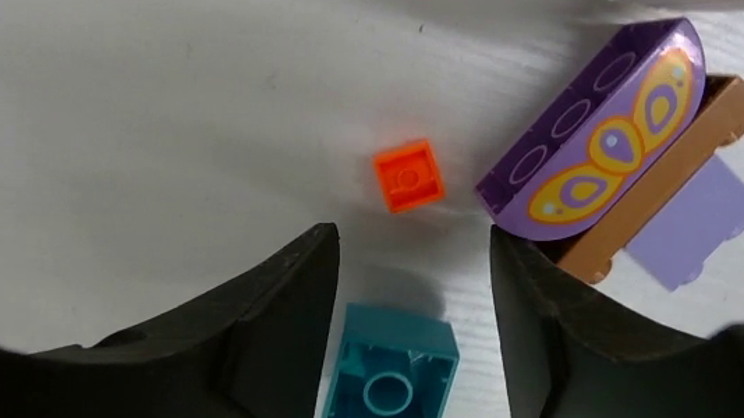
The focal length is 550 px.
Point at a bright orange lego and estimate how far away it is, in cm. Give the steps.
Position in the image: (410, 181)
Opposite edges: (399, 148), (419, 206)
Apparent span = sqrt((419 - 399)**2 + (206 - 148)**2) = 61 px
Physical span ~ 1.7 cm
Distance = focal length * physical span / apparent span = 550 * 1.7 / 61 = 15.3 cm
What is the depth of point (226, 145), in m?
0.149
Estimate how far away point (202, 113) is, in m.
0.147
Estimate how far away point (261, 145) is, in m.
0.150
